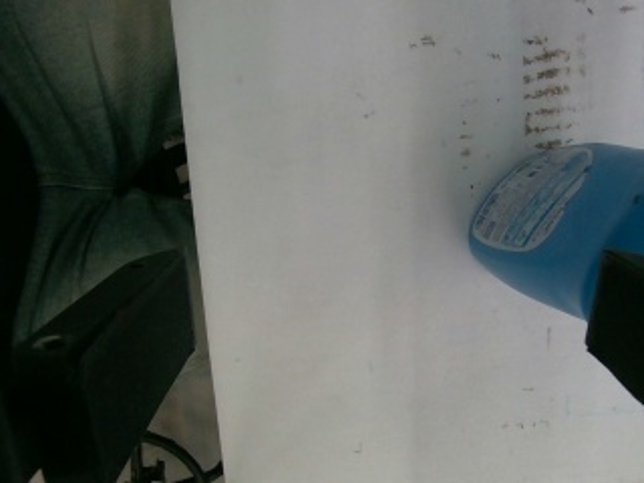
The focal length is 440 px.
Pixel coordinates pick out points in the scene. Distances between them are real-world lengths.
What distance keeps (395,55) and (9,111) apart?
33.2 centimetres

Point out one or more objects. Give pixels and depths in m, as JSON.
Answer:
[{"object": "bottle", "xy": [588, 220], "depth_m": 0.161}]

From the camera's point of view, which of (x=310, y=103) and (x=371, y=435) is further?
(x=371, y=435)

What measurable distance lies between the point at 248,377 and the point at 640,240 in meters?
0.253

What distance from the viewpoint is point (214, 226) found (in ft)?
0.978

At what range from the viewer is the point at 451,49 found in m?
0.270

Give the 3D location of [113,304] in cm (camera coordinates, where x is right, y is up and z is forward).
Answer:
(-3.4, -1.1, 7.5)

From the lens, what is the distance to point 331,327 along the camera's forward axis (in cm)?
30.2

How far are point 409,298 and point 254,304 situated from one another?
10.6 centimetres

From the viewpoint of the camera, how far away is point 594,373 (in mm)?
292

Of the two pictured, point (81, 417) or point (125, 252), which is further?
point (125, 252)

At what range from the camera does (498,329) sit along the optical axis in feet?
0.961

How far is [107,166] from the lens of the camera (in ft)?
1.473

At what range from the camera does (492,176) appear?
27.9 cm

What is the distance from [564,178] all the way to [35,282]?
42.5 centimetres

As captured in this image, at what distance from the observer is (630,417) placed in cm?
29.5

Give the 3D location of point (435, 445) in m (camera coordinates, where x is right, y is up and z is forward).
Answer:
(0.082, -0.147, 0.309)

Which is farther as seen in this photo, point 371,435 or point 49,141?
point 49,141
